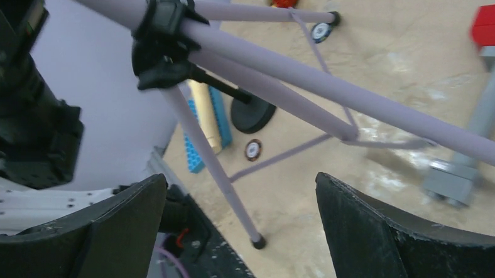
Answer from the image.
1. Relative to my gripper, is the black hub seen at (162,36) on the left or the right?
Left.
